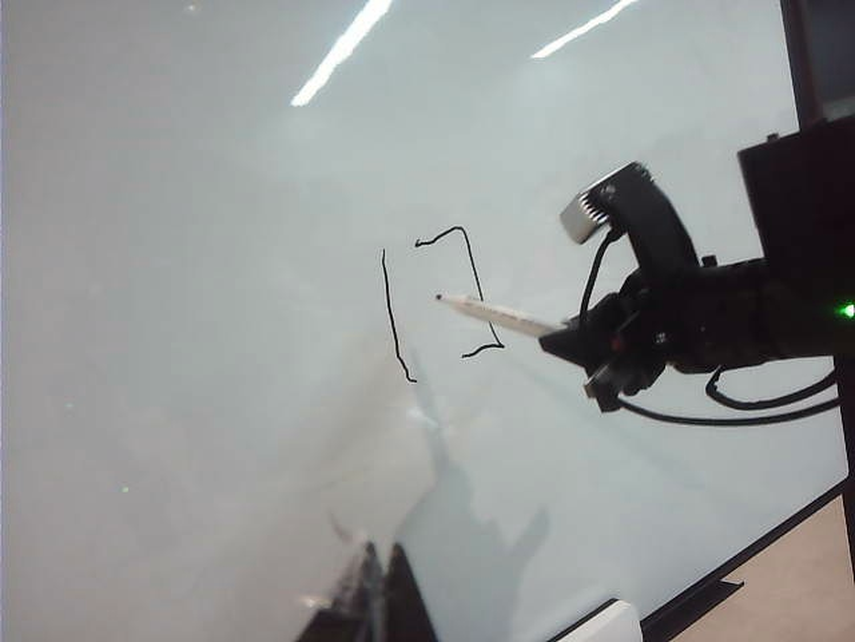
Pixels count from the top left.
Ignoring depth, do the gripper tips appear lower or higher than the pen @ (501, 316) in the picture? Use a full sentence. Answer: In the picture, the gripper tips appear lower than the pen @ (501, 316).
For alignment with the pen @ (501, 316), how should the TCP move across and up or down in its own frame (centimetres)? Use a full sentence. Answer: The sideways and vertical offset from the gripper's axis to the pen @ (501, 316) is 5.4 centimetres to the right and 14.3 centimetres down.
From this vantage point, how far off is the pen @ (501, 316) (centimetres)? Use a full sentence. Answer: The distance from the camera to the pen @ (501, 316) is 46.7 centimetres.
